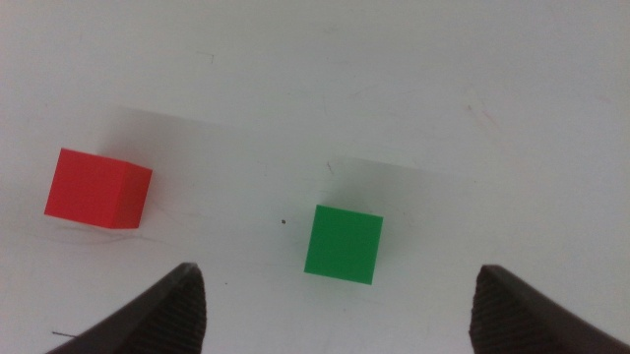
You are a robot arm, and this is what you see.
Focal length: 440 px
Q1. How far away does the spot at (393, 265) sit from the point where this was shot in cm? Roughly is fine. Tell me briefly.
A1. Maybe 37 cm.

Q2. the depth at the spot at (482, 205) in cm? Roughly is fine. Tell me briefly.
A2. Around 38 cm.

Q3. What is the direct line distance between the spot at (482, 205) and the spot at (432, 66) in cm? Roughly is fine. Tell me briefly.
A3. Roughly 13 cm.

Q4. I need the actual distance from the spot at (402, 55) to the spot at (393, 265), not the on-screen one. In cm, please. Roughly is fine. Tell me briefly.
A4. Around 18 cm.

Q5. Find the depth of the spot at (30, 211). In cm, please. Roughly is fine. Tell me briefly.
A5. About 37 cm.

